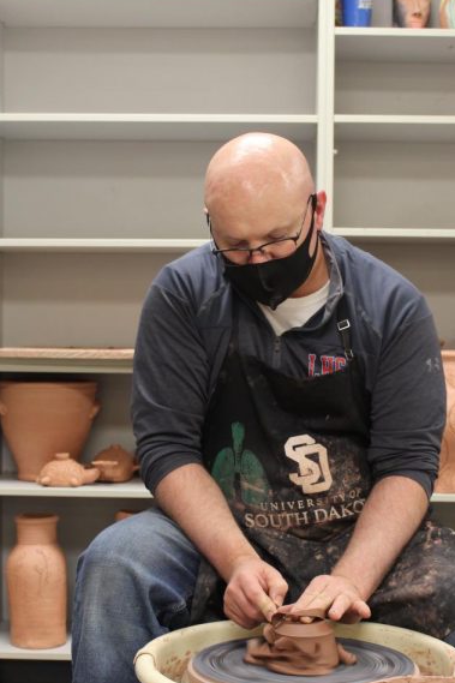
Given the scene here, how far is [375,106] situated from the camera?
153 inches

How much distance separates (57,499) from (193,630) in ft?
7.27

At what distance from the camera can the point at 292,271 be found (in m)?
2.06

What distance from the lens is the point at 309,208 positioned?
207 centimetres

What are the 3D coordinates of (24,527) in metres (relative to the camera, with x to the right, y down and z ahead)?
(-0.67, 0.61, 3.59)

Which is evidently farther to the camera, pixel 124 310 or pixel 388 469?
pixel 124 310

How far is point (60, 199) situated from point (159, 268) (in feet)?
1.40

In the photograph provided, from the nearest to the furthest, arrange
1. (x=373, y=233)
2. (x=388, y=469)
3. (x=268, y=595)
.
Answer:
(x=268, y=595) < (x=388, y=469) < (x=373, y=233)

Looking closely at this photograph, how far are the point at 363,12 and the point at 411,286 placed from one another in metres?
1.62

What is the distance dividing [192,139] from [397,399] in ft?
6.49

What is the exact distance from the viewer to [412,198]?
12.8 ft

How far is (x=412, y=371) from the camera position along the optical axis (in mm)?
2151

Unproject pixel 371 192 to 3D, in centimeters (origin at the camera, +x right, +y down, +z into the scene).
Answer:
(51, -53, 389)

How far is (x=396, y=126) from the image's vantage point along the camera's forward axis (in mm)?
3597

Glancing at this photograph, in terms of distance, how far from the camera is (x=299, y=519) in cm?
215

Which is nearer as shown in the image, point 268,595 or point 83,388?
point 268,595

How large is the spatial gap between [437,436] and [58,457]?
177 cm

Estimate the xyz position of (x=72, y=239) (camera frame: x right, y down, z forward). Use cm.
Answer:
(-50, -33, 358)

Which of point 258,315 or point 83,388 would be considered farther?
point 83,388

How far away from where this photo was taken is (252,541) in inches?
84.8

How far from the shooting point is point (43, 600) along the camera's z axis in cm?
353

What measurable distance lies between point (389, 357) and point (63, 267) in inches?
79.6

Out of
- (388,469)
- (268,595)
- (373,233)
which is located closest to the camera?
(268,595)
